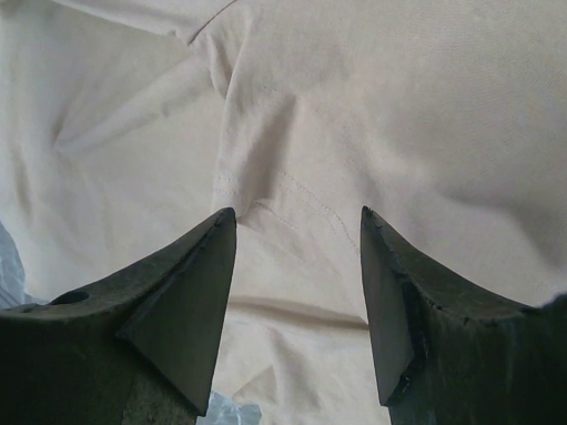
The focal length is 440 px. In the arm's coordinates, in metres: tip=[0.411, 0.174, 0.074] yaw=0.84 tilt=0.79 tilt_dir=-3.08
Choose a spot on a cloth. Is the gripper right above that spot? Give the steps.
Cloth: pixel (439, 66)
Where the gripper would land: (376, 170)
Offset right in the picture ≈ 0.025 m
Offset up in the picture ≈ 0.048 m
Picture right, in the arm's axes = (cos(yaw), sin(yaw)) = (cos(0.84), sin(0.84)) = (0.667, 0.745)
Picture up, in the arm's axes = (-sin(yaw), cos(yaw)) = (-0.745, 0.667)
Move = offset right * picture right + offset up * picture up = 0.025 * (0.667, 0.745) + 0.048 * (-0.745, 0.667) = (-0.019, 0.051) m
New position = tip + move = (0.411, 0.174) + (-0.019, 0.051) = (0.392, 0.225) m
Length of the move = sqrt((-0.019)^2 + 0.051^2) = 0.054 m
Lined up (within 0.02 m)? 0.054 >= 0.02, so no
